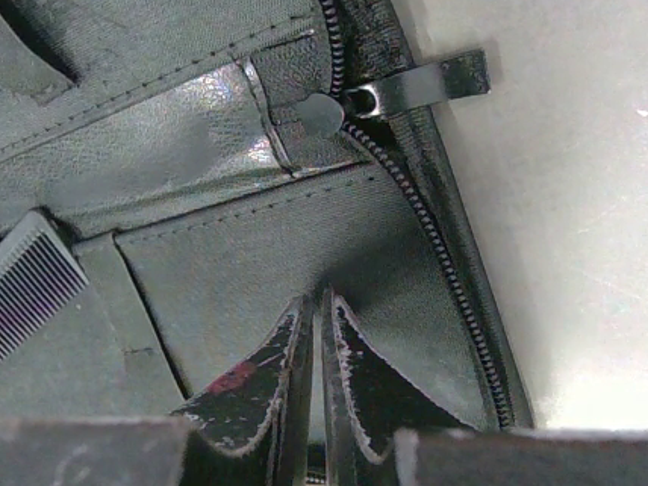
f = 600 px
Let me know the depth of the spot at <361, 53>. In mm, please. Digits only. 119
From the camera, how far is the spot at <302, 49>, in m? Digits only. 0.123
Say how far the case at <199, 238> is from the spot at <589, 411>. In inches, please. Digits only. 4.2
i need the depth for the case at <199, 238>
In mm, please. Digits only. 158
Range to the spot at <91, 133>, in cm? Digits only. 15.6
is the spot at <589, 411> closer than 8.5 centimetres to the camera Nope
